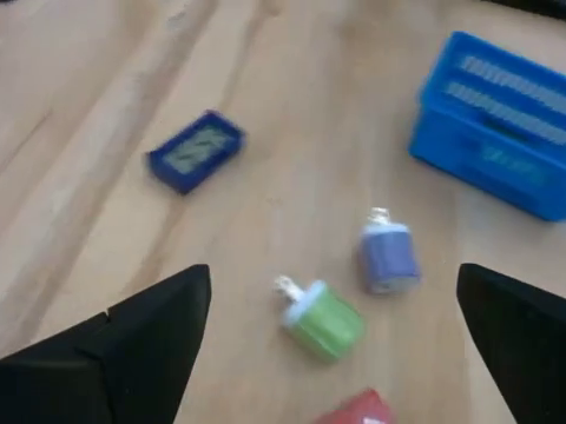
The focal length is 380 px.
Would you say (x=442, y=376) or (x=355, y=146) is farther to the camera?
(x=355, y=146)

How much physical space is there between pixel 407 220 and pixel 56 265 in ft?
0.722

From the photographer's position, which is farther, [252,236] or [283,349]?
[252,236]

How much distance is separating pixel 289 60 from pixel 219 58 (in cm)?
6.2

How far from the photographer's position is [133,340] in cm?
6.7

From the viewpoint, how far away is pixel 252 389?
0.631 feet

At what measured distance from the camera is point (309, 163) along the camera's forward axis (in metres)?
0.282

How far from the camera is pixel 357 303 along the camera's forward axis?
0.740 feet

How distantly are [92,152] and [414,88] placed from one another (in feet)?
0.906

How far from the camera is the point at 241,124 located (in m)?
0.295

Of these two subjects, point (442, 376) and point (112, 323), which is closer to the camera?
point (112, 323)

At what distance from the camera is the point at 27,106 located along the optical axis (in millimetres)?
276

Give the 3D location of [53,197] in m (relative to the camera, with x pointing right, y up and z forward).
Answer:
(-0.140, 0.009, 0.237)

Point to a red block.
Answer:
[353, 411]

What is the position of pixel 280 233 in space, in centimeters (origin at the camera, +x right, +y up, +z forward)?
(-0.2, -1.4, 24.5)

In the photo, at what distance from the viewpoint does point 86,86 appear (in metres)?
0.295

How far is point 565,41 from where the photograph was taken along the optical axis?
1.457 feet

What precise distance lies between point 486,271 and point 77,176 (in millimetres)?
242
